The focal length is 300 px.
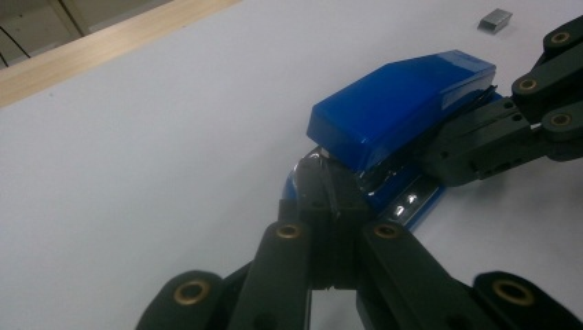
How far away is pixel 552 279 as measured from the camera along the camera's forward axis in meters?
0.119

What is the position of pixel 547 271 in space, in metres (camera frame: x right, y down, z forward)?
(0.105, 0.043, 0.121)

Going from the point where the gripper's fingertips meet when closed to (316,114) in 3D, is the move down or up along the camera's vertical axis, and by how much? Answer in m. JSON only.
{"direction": "up", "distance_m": 0.022}

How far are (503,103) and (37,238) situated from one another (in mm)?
211

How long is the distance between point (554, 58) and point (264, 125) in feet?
0.437

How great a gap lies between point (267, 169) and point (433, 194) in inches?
3.17

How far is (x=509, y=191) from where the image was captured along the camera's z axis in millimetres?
144

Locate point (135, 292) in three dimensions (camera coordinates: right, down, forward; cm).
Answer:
(-6.5, 5.3, 12.3)

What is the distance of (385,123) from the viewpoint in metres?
0.090

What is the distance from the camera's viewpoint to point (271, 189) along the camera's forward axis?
150mm

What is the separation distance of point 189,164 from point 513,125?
5.80 inches

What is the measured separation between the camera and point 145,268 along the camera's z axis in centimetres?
12.9

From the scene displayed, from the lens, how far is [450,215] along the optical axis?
13.8 cm

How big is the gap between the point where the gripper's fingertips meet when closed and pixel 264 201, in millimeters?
41

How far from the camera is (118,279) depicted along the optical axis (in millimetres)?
126

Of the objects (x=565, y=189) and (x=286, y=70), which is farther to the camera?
(x=286, y=70)

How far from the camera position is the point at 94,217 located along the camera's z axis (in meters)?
0.145

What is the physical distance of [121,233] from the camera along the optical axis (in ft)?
0.456

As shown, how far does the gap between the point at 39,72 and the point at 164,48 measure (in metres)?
0.124

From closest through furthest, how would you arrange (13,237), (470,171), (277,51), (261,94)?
1. (470,171)
2. (13,237)
3. (261,94)
4. (277,51)

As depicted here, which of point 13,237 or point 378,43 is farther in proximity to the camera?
point 378,43

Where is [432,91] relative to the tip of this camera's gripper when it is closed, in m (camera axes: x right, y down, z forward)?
(0.036, -0.032, -0.017)

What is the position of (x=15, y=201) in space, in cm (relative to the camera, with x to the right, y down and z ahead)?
(-14.2, 1.9, 15.3)

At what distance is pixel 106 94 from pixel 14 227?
98 mm

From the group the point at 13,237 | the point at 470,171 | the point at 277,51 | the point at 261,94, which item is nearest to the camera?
the point at 470,171

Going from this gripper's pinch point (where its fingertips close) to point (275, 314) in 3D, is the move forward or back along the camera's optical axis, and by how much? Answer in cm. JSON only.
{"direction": "back", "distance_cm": 6.6}

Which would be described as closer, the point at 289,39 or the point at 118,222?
the point at 118,222
